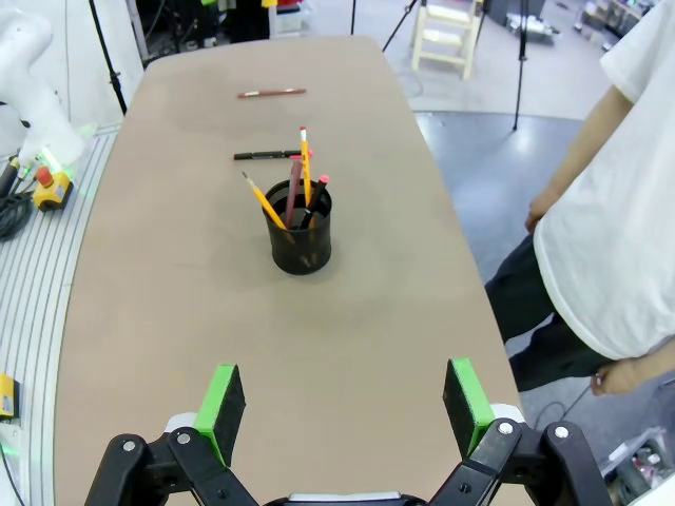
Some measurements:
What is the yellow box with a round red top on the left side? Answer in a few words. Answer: An emergency stop button
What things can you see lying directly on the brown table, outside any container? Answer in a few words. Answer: A reddish-brown pen or pencil, and a black pen or marker
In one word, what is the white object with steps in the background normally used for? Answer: Climbing
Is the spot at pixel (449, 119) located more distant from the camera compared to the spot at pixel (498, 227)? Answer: Yep
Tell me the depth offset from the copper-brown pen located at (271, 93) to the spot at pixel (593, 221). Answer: Depth difference is -0.21 metres.
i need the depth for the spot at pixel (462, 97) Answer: That's 2.39 metres.
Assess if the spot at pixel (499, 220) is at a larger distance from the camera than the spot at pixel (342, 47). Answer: Yep
